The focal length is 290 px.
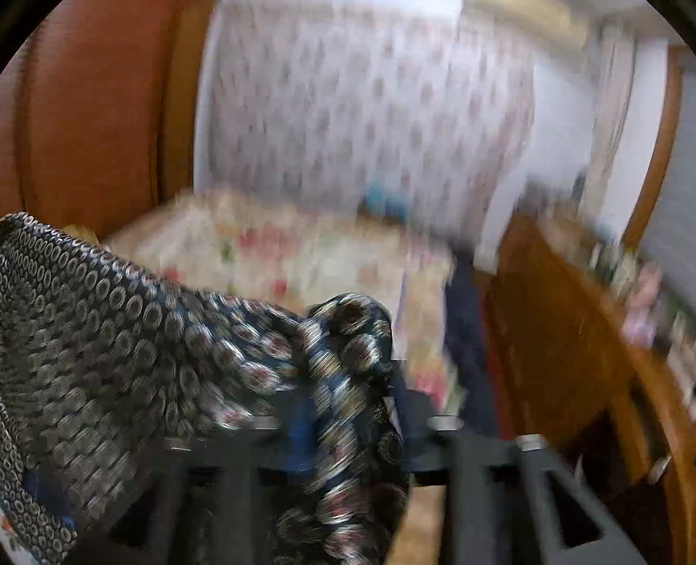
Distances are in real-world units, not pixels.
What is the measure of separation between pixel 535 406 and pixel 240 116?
242.9cm

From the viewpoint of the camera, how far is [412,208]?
1.859 meters

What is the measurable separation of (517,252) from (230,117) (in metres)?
2.111

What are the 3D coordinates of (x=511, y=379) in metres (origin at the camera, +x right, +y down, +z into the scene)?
(0.852, 0.495, 1.297)

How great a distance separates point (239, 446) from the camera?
6.6 cm

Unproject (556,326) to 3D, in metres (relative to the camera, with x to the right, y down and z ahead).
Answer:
(0.930, 0.186, 1.060)

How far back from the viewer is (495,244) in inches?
73.52

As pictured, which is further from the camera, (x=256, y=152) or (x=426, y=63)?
(x=256, y=152)

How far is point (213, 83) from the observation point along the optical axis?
1.573 metres

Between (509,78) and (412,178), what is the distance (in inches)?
38.25

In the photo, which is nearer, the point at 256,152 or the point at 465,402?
the point at 465,402

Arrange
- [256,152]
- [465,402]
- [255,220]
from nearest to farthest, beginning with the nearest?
1. [465,402]
2. [255,220]
3. [256,152]

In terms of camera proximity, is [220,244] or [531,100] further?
[531,100]

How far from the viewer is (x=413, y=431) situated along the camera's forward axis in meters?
0.073

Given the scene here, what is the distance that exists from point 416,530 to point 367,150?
187.1 cm

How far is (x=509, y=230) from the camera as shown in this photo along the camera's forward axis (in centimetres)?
173.5

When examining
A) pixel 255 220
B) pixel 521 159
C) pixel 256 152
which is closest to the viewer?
pixel 255 220

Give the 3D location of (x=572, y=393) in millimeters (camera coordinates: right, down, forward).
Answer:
(867, 417, 826)

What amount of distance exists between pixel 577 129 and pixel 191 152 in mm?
2758

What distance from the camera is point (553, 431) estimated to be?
846mm

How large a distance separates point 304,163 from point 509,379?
5.917ft

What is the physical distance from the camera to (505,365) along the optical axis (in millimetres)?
1406

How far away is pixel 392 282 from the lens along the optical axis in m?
1.035
